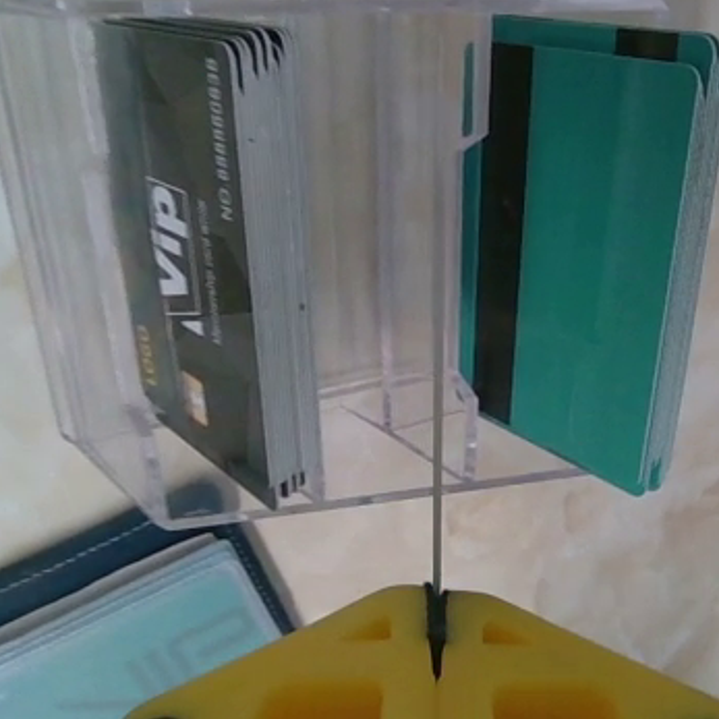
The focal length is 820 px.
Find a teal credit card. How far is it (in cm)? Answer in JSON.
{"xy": [591, 179], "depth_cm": 15.3}
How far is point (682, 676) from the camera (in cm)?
35.9
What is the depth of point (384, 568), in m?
0.261
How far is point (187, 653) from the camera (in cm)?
22.8
